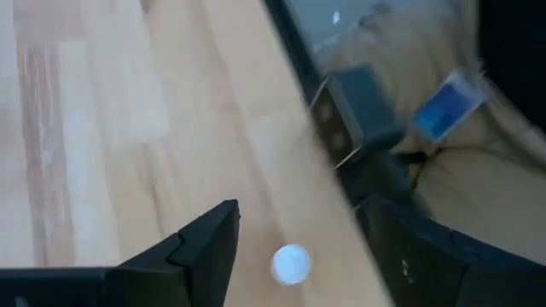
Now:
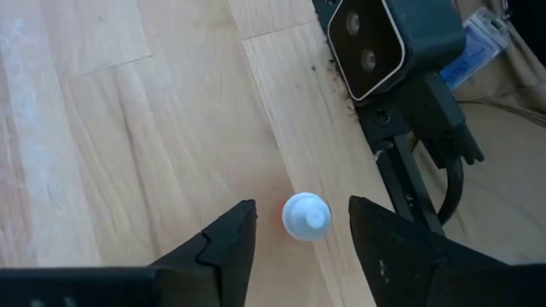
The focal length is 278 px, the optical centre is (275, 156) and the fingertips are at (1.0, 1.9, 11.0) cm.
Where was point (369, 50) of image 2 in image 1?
[337, 133]
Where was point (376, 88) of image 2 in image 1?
[345, 161]
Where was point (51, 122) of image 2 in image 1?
[96, 188]
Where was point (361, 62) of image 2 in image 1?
[332, 142]
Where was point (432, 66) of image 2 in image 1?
[383, 146]
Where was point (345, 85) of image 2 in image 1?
[328, 153]
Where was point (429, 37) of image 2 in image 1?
[372, 129]
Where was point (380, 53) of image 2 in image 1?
[343, 137]
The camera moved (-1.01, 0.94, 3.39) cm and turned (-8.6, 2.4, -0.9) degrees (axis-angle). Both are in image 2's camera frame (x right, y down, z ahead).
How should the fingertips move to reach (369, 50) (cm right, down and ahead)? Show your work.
Same point in image 1: (337, 133)
Lens distortion: small
Corrected for the turn = (337, 133) rotated by (8.6, -2.4, 0.9) degrees = (327, 91)
Shift in x = 327 - 369 = -42 px
Pixels from centre = 327 - 275 = 52 px
Depth = (focal length · move right - pixels from centre · move ahead) / shift = (278 · (-1.01) - 52 · 3.39) / (-42) = (-280.78 - 176.28) / (-42) = -457.06 / (-42) = 10.9 cm
Right of the camera = (x - centre x) · depth / focal length = (369 - 275) · 10.9 / 278 = 3.7 cm
Down from the camera = (y - centre y) · depth / focal length = (50 - 156) · 10.9 / 278 = -4.2 cm
From the fingertips = (right, down, depth) - fingertips = (3.7, -4.2, 10.9) - (1.0, 1.9, 11.0) = (2.7, -6.1, -0.1) cm
Between the fingers? no
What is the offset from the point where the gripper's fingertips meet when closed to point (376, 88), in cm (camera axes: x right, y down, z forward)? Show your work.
Same point in image 1: (345, 161)
Lens distortion: small
Corrected for the turn = (345, 161) rotated by (8.6, -2.4, 0.9) degrees = (333, 120)
Shift in x = 333 - 376 = -43 px
Pixels from centre = 333 - 275 = 58 px
Depth = (focal length · move right - pixels from centre · move ahead) / shift = (278 · (-1.01) - 58 · 3.39) / (-43) = (-280.78 - 196.62) / (-43) = -477.4 / (-43) = 11.1 cm
Right of the camera = (x - centre x) · depth / focal length = (376 - 275) · 11.1 / 278 = 4.0 cm
Down from the camera = (y - centre y) · depth / focal length = (88 - 156) · 11.1 / 278 = -2.7 cm
From the fingertips = (right, down, depth) - fingertips = (4.0, -2.7, 11.1) - (1.0, 1.9, 11.0) = (3.0, -4.6, 0.1) cm
Between the fingers? no
